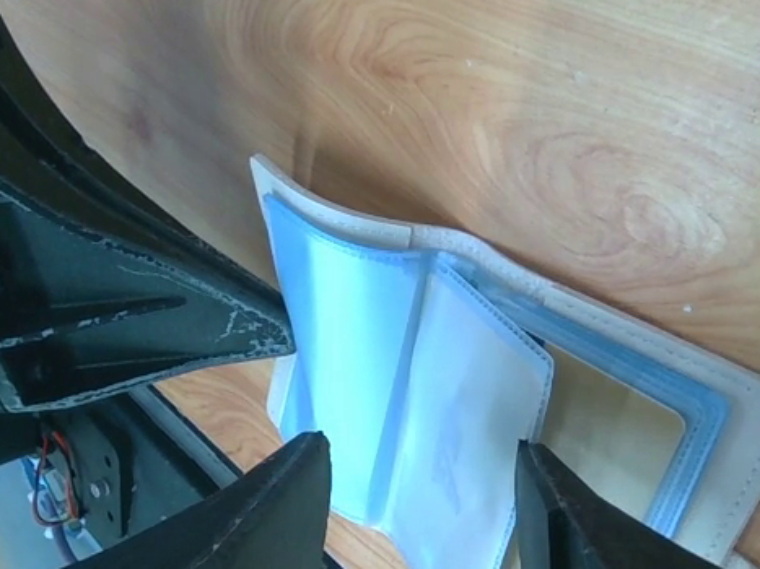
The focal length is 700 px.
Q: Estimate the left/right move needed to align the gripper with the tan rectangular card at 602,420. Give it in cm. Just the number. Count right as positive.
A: 4.2
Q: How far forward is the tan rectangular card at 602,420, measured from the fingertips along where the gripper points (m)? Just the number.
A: 0.014
